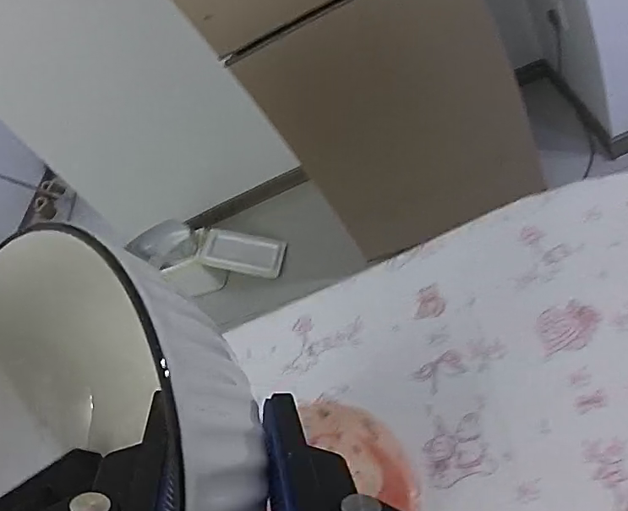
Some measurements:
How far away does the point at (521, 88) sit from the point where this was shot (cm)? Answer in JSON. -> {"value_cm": 156.3}
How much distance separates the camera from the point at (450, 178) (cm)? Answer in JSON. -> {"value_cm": 120.1}
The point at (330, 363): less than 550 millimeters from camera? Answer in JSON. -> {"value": true}
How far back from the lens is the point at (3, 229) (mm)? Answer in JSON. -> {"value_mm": 2775}
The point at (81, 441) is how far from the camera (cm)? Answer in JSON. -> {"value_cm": 14.4}
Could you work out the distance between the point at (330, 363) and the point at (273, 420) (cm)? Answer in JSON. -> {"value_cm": 29.8}
